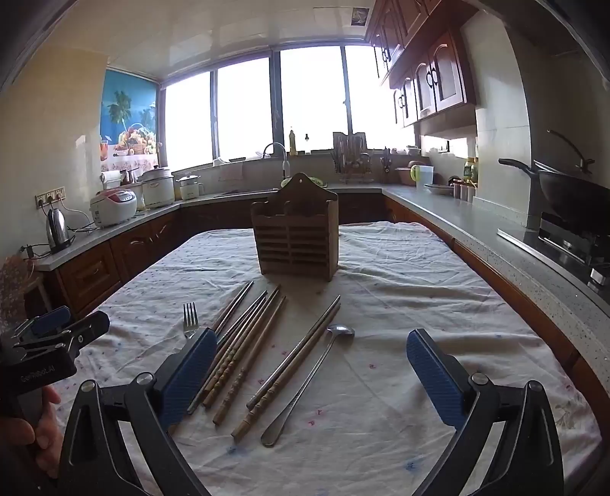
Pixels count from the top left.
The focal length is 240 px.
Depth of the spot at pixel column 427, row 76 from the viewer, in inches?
33.5 inches
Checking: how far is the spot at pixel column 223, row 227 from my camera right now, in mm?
1533 millimeters
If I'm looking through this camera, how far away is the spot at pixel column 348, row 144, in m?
1.578 meters
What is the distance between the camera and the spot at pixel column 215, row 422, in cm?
16.0 centimeters
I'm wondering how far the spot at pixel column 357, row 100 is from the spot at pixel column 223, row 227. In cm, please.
161.7 centimeters
